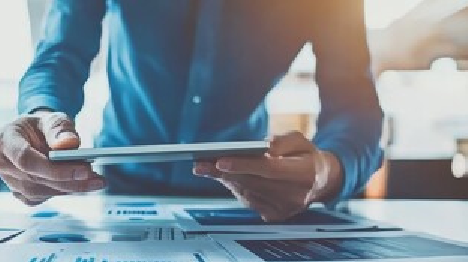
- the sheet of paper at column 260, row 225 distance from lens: 671 millimetres
